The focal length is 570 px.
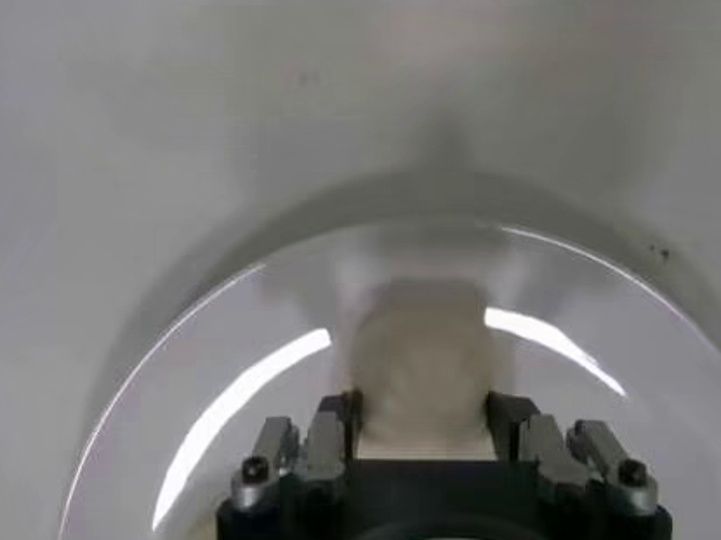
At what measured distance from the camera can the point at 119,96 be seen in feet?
0.85

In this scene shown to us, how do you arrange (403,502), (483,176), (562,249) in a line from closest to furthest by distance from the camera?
1. (403,502)
2. (562,249)
3. (483,176)

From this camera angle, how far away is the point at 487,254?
0.24 meters

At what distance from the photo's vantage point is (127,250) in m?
0.26

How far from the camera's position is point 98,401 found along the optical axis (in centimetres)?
26.5

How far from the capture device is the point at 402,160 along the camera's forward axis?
25.7 cm

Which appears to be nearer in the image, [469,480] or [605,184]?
[469,480]

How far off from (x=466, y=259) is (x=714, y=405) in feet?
0.42

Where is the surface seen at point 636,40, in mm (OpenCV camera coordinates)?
(127, -105, 252)

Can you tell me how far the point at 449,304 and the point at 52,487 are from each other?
198 millimetres

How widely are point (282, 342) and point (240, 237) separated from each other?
5.2 centimetres

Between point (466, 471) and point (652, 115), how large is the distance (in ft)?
0.62

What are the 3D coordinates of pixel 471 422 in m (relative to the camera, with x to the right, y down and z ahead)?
(0.047, 0.064, 0.235)

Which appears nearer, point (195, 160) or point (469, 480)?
point (469, 480)

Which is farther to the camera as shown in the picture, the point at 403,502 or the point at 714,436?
the point at 714,436

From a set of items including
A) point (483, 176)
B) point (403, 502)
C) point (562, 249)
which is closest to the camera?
point (403, 502)

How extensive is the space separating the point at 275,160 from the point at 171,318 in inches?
3.36

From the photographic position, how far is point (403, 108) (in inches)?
10.08

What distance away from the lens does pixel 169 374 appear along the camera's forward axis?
23.9 cm

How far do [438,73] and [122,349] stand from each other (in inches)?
7.46

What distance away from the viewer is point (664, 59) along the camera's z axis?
9.90 inches

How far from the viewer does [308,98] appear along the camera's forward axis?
0.26 meters

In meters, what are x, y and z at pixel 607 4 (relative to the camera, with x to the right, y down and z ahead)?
(0.113, -0.121, 0.251)
